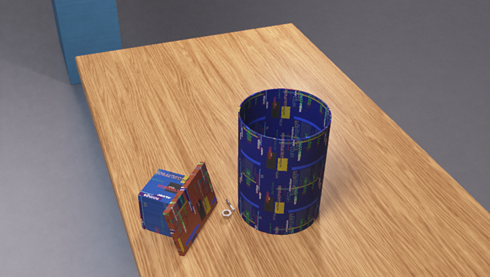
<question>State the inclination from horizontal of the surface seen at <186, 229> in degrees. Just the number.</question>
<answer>75</answer>
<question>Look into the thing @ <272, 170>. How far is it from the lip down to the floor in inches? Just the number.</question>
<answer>6.4</answer>
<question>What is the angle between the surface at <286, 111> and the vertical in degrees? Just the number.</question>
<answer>0</answer>
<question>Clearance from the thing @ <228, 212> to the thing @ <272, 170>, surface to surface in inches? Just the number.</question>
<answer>0.5</answer>
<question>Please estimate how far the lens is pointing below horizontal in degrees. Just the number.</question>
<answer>36</answer>
